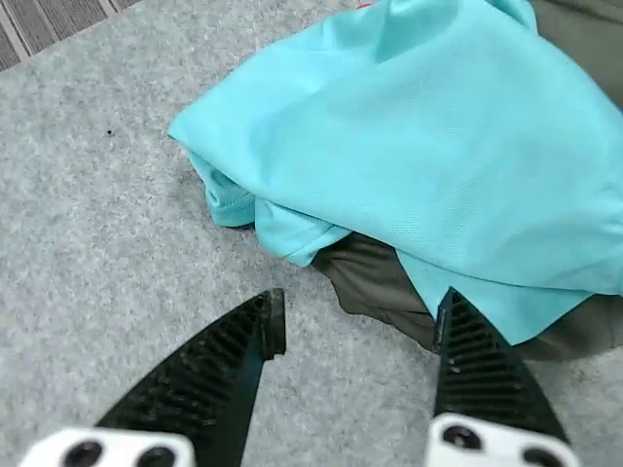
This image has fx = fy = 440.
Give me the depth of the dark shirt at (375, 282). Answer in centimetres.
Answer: 23 centimetres
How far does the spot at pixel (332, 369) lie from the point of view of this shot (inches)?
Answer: 10 inches
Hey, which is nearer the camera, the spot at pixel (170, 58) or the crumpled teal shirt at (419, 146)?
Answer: the crumpled teal shirt at (419, 146)
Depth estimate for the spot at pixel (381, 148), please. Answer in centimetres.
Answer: 20 centimetres
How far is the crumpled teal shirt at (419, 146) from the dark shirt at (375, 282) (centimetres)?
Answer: 7 centimetres
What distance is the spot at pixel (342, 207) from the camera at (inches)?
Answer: 8 inches
